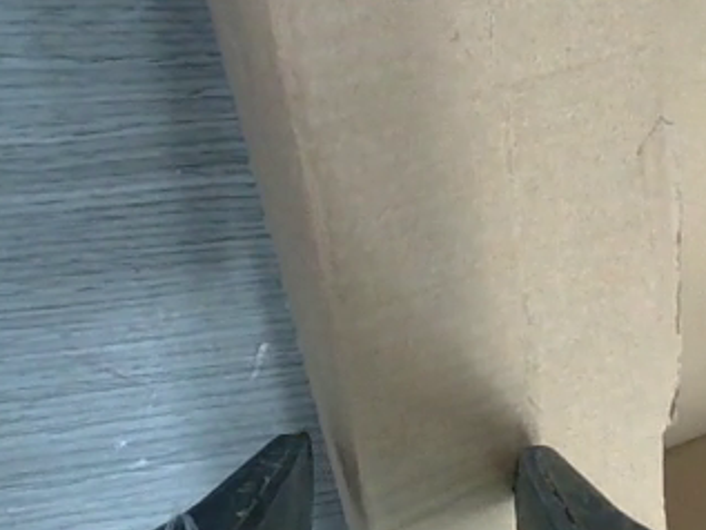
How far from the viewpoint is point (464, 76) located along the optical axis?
0.12m

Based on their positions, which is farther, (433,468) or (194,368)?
(194,368)

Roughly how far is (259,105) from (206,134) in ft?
0.16

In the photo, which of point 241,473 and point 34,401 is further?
point 34,401

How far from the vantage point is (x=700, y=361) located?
224mm

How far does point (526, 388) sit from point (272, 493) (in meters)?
0.05

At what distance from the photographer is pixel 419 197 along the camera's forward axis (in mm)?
127

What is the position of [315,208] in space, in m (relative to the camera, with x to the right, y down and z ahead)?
(-0.005, -0.008, 0.124)

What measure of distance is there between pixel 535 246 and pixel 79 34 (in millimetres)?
88

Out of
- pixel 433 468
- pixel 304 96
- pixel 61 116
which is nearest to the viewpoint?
pixel 304 96

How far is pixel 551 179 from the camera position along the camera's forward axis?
13.3cm

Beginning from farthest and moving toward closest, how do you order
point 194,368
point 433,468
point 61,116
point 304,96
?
point 194,368
point 61,116
point 433,468
point 304,96

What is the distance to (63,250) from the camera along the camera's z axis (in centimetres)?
17.1

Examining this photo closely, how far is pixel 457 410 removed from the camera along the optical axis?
13.9 centimetres

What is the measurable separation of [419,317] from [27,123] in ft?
0.27

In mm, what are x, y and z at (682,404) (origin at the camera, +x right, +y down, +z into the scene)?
(89, 37, 227)

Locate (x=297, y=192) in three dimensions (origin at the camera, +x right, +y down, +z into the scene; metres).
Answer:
(-0.008, -0.010, 0.125)

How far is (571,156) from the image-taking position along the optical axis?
133mm

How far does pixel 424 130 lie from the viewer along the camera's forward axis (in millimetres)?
124

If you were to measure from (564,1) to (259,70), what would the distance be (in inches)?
1.75

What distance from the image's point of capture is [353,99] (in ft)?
0.39

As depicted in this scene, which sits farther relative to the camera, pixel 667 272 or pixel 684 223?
pixel 684 223

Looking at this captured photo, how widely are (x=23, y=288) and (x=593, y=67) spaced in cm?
11.2
